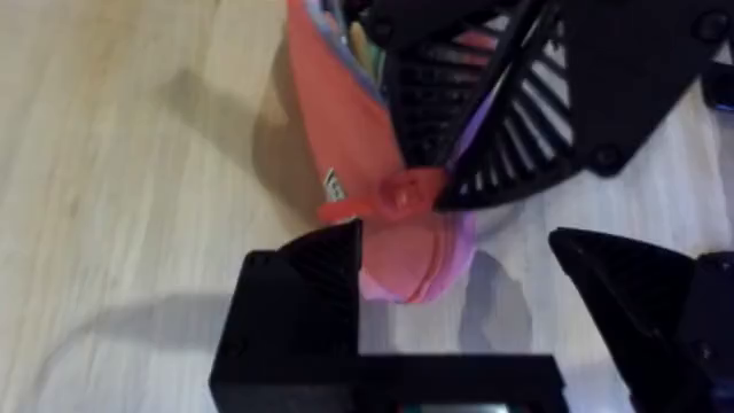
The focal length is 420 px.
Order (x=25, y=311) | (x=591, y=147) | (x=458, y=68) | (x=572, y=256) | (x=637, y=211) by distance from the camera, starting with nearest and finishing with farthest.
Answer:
(x=591, y=147) < (x=458, y=68) < (x=572, y=256) < (x=25, y=311) < (x=637, y=211)

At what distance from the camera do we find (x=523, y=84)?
130 millimetres

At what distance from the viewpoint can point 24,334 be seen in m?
0.217

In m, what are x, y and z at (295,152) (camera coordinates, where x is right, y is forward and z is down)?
(-0.045, 0.278, -0.039)

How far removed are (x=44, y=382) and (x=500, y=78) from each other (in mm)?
257

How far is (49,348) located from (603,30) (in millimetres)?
277

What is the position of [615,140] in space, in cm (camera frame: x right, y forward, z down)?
(7.0, 11.6, -2.0)

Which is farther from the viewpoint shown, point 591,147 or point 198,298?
point 198,298

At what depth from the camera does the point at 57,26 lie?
0.271m

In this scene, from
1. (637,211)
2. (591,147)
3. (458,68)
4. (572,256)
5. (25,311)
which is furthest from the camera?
(637,211)

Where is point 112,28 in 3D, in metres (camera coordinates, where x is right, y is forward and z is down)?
(-0.167, 0.278, -0.122)

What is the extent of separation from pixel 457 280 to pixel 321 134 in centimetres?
13.0

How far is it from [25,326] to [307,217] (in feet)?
0.522

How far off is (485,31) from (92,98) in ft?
0.808

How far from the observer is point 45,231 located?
0.234 metres

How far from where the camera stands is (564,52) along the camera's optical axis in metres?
0.116

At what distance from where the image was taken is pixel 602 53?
110 millimetres

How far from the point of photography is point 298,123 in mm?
285

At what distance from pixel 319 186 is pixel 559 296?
0.180 meters

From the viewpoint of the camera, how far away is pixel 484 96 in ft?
0.463

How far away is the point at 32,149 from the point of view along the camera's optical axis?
246 millimetres

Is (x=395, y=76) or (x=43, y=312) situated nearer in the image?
(x=395, y=76)

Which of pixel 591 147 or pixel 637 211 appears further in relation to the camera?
pixel 637 211
